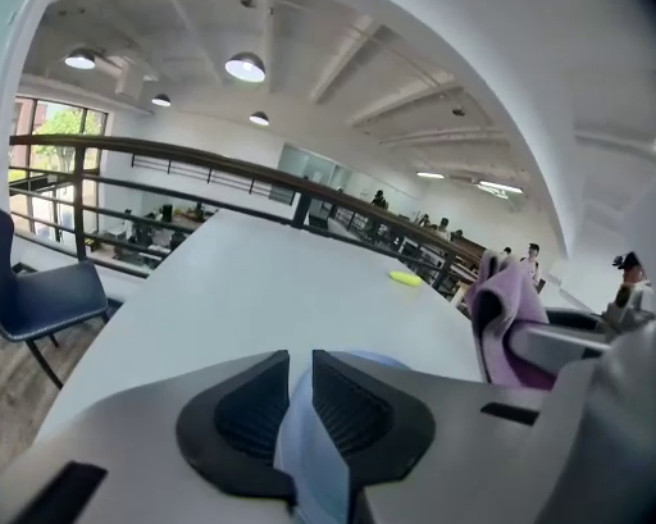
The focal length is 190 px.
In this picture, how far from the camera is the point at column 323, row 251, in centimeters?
79.2 centimeters
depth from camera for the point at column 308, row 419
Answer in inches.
7.2 inches
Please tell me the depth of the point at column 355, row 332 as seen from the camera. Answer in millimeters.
396 millimeters
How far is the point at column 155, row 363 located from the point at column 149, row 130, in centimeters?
737.3 centimeters
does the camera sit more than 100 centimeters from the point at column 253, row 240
No
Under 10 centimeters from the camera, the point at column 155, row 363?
No
